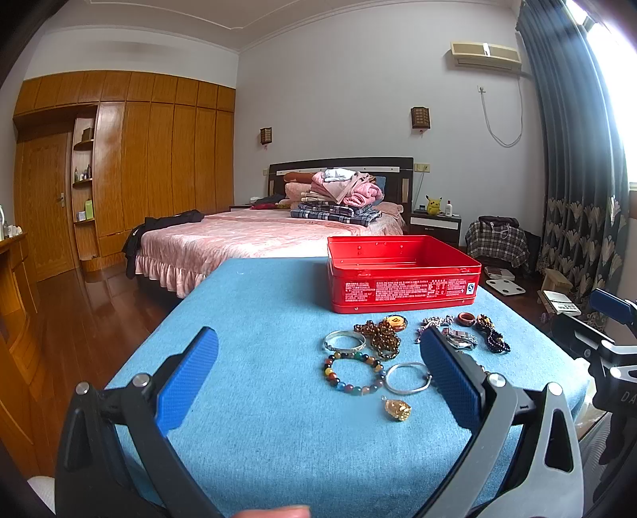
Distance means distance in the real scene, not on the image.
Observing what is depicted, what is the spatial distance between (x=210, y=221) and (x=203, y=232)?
22.99 inches

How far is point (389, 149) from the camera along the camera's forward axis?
242.7 cm

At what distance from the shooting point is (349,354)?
9.97 inches

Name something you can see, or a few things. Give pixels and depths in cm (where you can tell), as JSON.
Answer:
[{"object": "gold pendant", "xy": [397, 409], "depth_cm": 17.1}, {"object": "silver bangle", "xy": [344, 340]}, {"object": "multicoloured bead bracelet", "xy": [353, 373]}, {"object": "plain silver ring hoop", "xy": [408, 377]}]

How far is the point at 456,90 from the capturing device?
72.09 inches

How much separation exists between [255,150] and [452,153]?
273.5 centimetres

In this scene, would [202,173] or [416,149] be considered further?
[202,173]

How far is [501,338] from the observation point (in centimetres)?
23.6

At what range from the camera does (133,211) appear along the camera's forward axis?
2.389m

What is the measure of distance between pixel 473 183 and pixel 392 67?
1.625m

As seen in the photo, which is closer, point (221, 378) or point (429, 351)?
point (429, 351)

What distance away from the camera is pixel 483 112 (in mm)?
1758

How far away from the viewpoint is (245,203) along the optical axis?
3721mm

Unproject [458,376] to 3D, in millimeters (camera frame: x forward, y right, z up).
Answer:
(68, 48, -40)

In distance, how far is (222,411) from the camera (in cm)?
17.4

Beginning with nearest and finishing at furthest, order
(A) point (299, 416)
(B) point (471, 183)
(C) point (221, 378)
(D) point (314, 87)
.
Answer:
1. (A) point (299, 416)
2. (C) point (221, 378)
3. (B) point (471, 183)
4. (D) point (314, 87)

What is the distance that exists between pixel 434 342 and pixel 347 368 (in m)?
0.166

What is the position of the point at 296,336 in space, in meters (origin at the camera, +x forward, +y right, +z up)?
(0.295, -0.029, -0.094)
